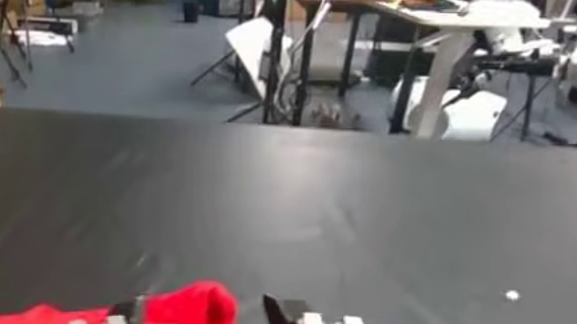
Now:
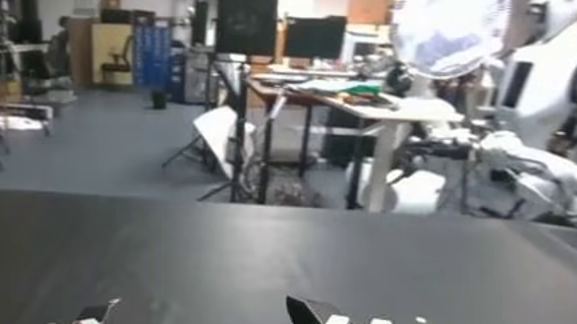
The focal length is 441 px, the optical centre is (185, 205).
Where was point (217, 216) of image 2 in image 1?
[241, 140]
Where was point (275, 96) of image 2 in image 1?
[319, 2]
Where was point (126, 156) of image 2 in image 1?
[153, 74]
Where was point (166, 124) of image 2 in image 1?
[197, 39]
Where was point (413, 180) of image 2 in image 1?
[471, 102]
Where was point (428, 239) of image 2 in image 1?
[514, 176]
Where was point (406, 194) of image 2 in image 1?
[459, 117]
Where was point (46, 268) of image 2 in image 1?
[13, 206]
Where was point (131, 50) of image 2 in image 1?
out of view
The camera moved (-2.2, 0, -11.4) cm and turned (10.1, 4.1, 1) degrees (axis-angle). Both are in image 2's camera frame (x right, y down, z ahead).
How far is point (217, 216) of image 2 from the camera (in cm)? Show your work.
In image 1: (241, 140)
Lens distortion: small
With the camera's turn undone = (241, 140) rotated by (-10.1, -4.1, -1) degrees = (208, 218)
Parallax in x = 208 - 217 = -9 px, too small to triangulate
Depth by eye: about 59.0 cm
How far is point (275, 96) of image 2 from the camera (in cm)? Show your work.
In image 1: (319, 2)
Lens distortion: small
With the camera's turn undone = (319, 2) rotated by (-10.1, -4.1, -1) degrees = (276, 91)
Parallax in y = 91 - 96 = -5 px, too small to triangulate
Depth by eye: about 212.2 cm
